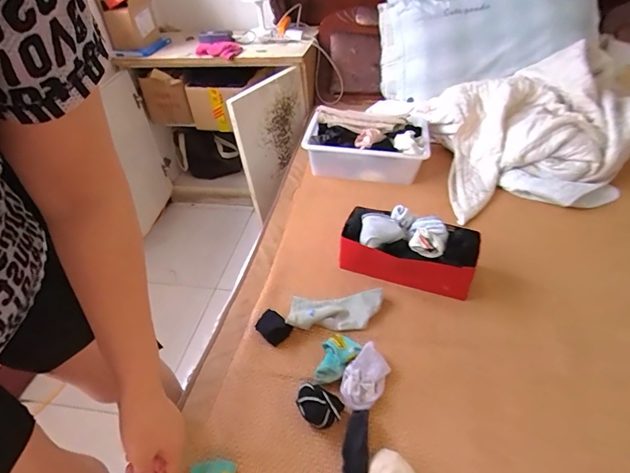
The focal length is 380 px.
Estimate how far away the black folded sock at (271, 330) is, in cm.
73.8
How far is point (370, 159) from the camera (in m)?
1.111
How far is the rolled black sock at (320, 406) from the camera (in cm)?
61.1
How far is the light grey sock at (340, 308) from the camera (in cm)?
76.8
